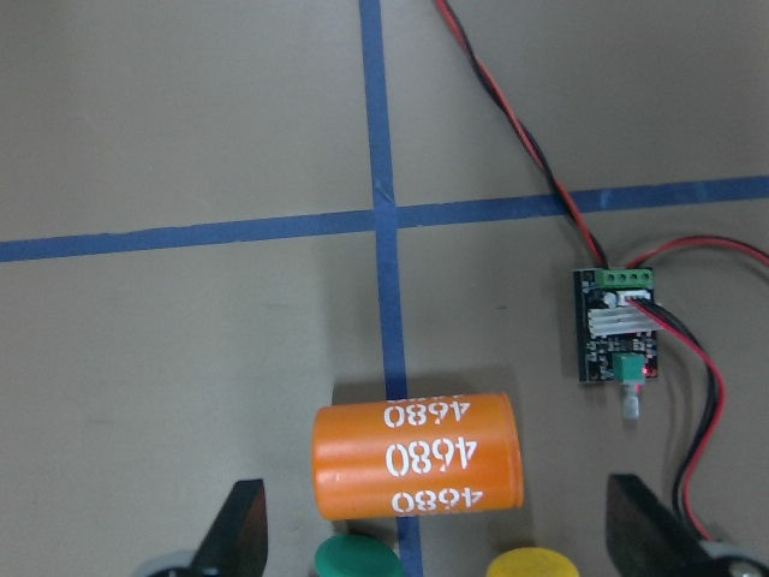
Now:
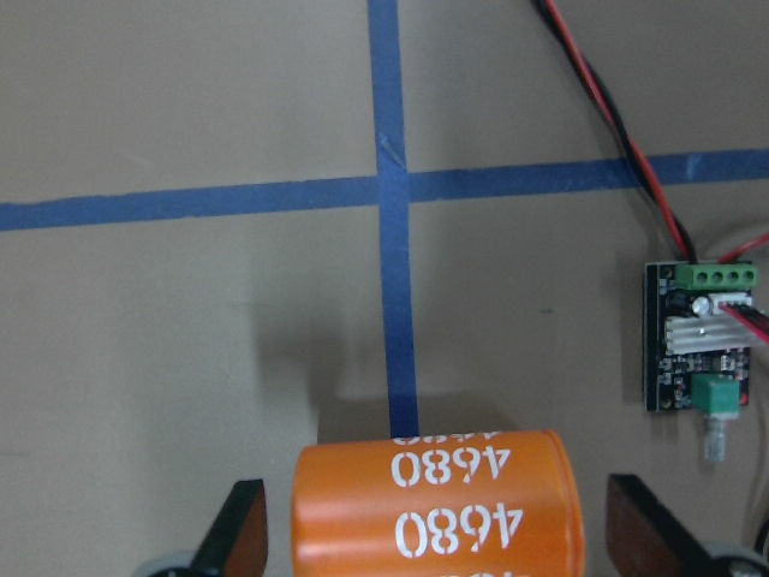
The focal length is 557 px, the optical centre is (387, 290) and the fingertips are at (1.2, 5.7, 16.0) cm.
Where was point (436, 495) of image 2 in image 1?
[415, 433]
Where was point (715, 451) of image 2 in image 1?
[630, 410]
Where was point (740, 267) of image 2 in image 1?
[639, 271]
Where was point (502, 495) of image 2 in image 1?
[462, 432]
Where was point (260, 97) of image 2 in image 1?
[289, 156]
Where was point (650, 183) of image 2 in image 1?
[572, 211]
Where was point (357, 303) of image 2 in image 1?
[360, 303]
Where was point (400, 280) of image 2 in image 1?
[392, 286]
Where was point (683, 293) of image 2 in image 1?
[598, 291]
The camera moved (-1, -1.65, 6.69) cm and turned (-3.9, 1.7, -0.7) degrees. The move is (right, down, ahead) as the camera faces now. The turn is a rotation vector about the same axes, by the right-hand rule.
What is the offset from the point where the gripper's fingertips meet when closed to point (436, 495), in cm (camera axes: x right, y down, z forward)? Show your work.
Same point in image 1: (415, 433)
Lens distortion: small
Without the rotation = (415, 433) rotated by (3.9, -1.7, 0.7) degrees = (397, 393)
Shift in y = 393 − 495 = -102 px
Pixels from centre = 393 − 290 = 103 px
Depth = (focal length × move down − pixels from centre × move ahead) / shift = (557 × (-1.65) − 103 × 6.69) / (-102) = (-919.05 − 689.07) / (-102) = -1608.12 / (-102) = 15.8 cm
Right of the camera = (x − centre x) × depth / focal length = (436 − 387) × 15.8 / 557 = 1.4 cm
Down from the camera = (y − centre y) × depth / focal length = (495 − 290) × 15.8 / 557 = 5.8 cm
Offset = (right, down, depth) − fingertips = (1.4, 5.8, 15.8) − (1.2, 5.7, 16.0) = (0.2, 0.1, -0.2) cm
If I closed now, would that point be between the fingertips? yes
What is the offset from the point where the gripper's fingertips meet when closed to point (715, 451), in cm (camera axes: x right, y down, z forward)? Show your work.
Same point in image 1: (630, 410)
Lens distortion: small
Without the rotation = (630, 410) rotated by (3.9, -1.7, 0.7) degrees = (607, 372)
Shift in x = 607 − 715 = -108 px
Pixels from centre = 607 − 387 = 220 px
Depth = (focal length × move right − pixels from centre × move ahead) / shift = (557 × (-1) − 220 × 6.69) / (-108) = (-557 − 1471.8) / (-108) = -2028.8 / (-108) = 18.8 cm
Right of the camera = (x − centre x) × depth / focal length = (715 − 387) × 18.8 / 557 = 11.1 cm
Down from the camera = (y − centre y) × depth / focal length = (451 − 290) × 18.8 / 557 = 5.4 cm
Offset = (right, down, depth) − fingertips = (11.1, 5.4, 18.8) − (1.2, 5.7, 16.0) = (9.9, -0.3, 2.8) cm
If I closed now, would that point be between the fingertips? no
